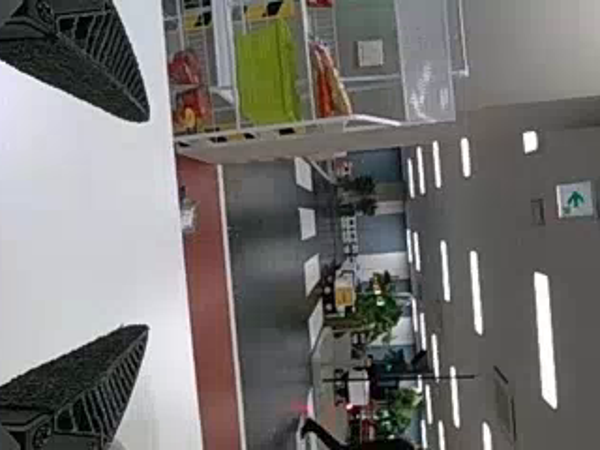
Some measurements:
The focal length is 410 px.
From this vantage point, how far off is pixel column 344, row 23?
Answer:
roughly 2.10 metres
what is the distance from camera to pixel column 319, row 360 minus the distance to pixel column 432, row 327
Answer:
roughly -1.16 metres
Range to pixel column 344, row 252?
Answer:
roughly 8.69 metres
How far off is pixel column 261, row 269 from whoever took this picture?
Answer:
roughly 4.15 metres
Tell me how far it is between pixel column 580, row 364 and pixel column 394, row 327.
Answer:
roughly 5.36 metres
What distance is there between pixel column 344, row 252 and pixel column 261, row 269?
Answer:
roughly 4.74 metres
